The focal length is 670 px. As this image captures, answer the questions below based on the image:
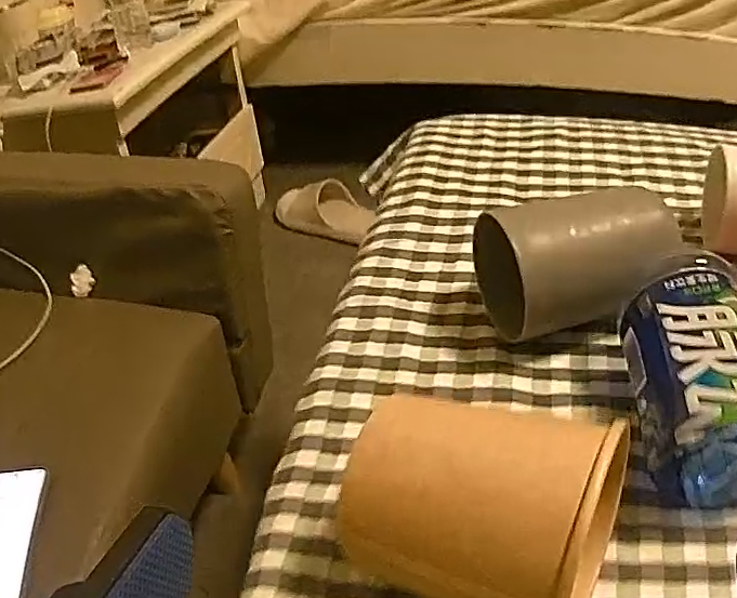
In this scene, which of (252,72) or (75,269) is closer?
(75,269)

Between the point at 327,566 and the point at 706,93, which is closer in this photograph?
the point at 327,566

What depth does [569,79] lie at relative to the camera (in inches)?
48.62

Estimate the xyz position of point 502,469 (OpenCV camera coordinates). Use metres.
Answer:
(0.042, 0.055, 0.206)

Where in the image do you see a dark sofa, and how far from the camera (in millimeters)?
(101, 381), 673 millimeters

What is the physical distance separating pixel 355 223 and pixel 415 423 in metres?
1.126

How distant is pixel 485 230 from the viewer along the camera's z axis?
35.8cm

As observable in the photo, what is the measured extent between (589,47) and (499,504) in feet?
3.919

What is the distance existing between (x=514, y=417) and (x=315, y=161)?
1.443 meters

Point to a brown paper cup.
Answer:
(482,518)

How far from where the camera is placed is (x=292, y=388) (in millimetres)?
1030

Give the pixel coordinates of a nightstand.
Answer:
(108, 96)

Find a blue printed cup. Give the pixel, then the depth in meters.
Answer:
(707,383), 0.238 meters

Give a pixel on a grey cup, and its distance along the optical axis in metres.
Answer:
[569, 258], 0.319 metres

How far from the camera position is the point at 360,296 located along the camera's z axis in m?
0.399

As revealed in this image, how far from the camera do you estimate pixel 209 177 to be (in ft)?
2.350

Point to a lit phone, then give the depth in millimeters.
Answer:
(0, 545), 512 millimeters

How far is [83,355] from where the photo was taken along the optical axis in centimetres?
70.6

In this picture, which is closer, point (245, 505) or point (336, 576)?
point (336, 576)

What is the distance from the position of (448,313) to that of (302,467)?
12.8 cm

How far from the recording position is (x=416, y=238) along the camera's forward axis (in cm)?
43.7

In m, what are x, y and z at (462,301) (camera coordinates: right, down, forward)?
(0.055, 0.001, 0.388)

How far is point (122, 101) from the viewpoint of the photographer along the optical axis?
90.6 cm
